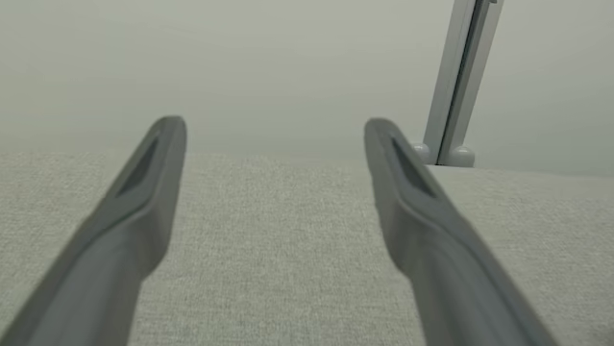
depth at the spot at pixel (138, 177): 87 millimetres
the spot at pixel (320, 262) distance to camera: 319 millimetres
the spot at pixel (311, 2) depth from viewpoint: 640 millimetres
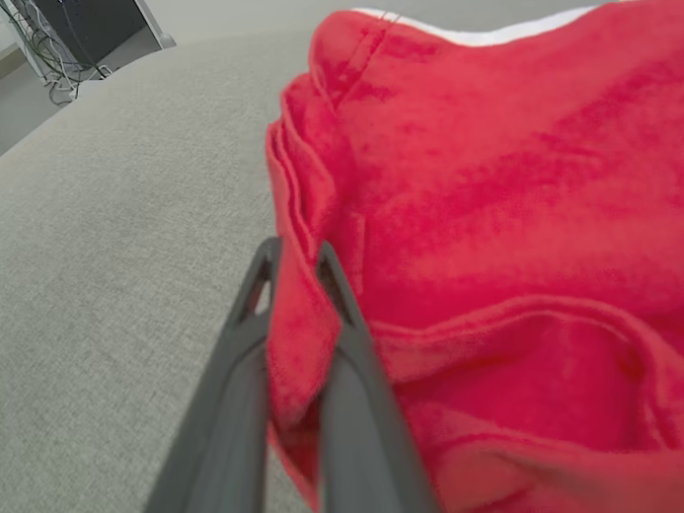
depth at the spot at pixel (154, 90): 445 millimetres
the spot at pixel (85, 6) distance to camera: 1675 millimetres
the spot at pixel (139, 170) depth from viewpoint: 316 millimetres
